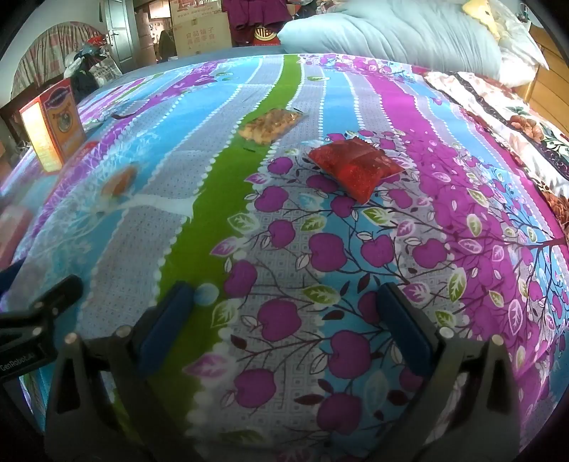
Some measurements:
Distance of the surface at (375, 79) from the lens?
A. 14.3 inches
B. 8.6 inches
A. 14.3 inches
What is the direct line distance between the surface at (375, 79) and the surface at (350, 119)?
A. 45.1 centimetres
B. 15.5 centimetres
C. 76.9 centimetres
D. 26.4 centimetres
D. 26.4 centimetres
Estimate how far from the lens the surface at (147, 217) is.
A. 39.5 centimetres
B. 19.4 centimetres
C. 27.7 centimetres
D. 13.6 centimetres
D. 13.6 centimetres
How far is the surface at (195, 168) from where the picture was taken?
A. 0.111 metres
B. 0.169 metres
B. 0.169 metres
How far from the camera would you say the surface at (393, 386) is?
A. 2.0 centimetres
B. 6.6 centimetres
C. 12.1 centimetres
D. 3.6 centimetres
B. 6.6 centimetres
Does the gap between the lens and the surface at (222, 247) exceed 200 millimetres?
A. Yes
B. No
B. No
